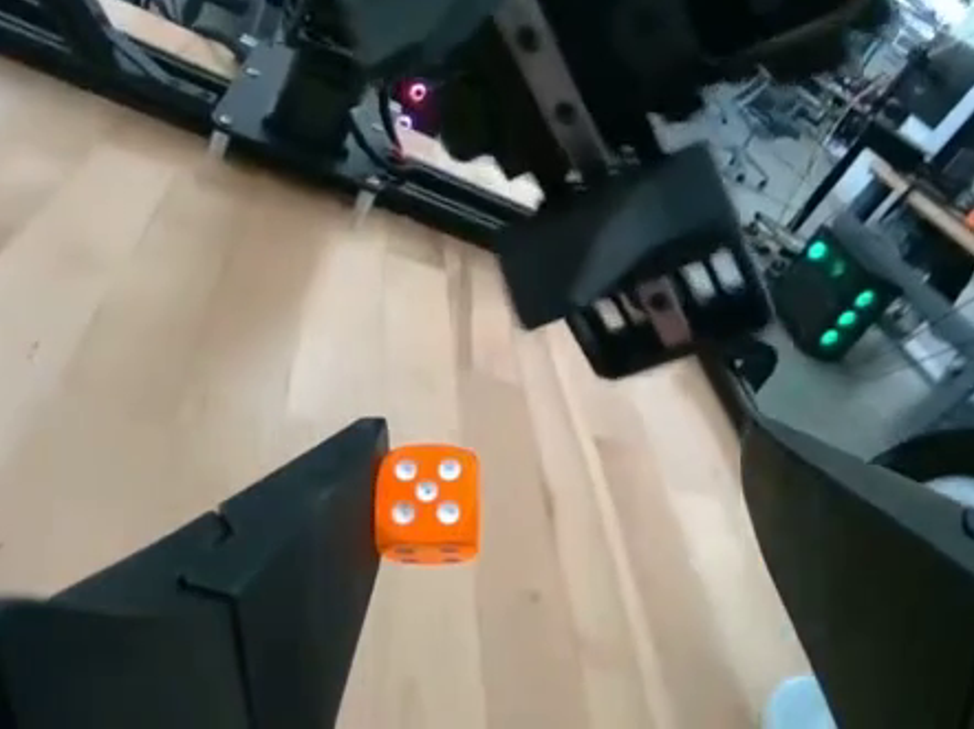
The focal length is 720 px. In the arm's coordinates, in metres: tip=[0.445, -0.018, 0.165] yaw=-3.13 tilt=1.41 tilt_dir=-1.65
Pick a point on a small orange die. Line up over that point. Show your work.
Small orange die: pixel (426, 487)
Where the gripper would land: below the picture
Offset right in the picture ~ -0.021 m
Offset up in the picture ~ -0.012 m (measured in the arm's xy plane; from this camera angle, the point appears above the landing spot)
Picture right, in the arm's axes = (cos(yaw), sin(yaw)) = (cos(-3.13), sin(-3.13)) = (-1.000, -0.012)
Picture up, in the arm's axes = (-sin(yaw), cos(yaw)) = (0.012, -1.000)
Move = offset right * picture right + offset up * picture up = -0.021 * (-1.000, -0.012) + (-0.012) * (0.012, -1.000) = (0.021, 0.012) m
Goal = tip + move = (0.445, -0.018) + (0.021, 0.012) = (0.466, -0.006) m
Length of the move = sqrt(0.021**2 + 0.012**2) = 0.024 m
Lined up before the move (within 0.02 m)? 0.024 >= 0.02, so no
